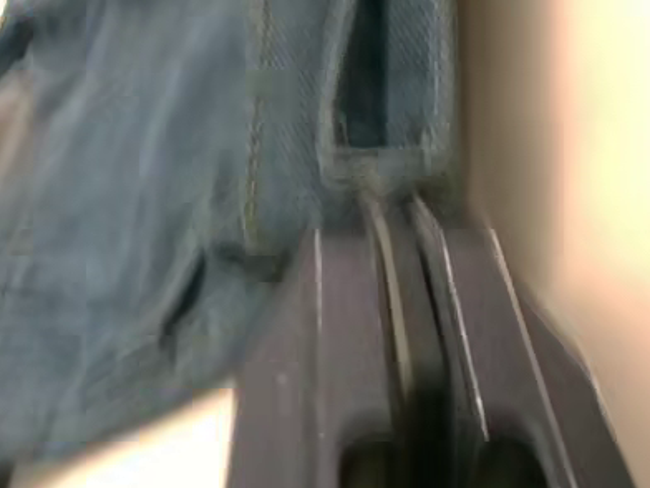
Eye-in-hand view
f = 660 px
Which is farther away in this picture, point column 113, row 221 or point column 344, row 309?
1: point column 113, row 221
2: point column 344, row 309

1

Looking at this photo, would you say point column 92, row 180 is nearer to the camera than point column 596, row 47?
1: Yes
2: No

2

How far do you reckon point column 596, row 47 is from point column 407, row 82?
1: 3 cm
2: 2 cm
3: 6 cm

1

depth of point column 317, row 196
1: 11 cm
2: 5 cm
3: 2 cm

1

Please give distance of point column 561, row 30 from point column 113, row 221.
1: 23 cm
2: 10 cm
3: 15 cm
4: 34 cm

3

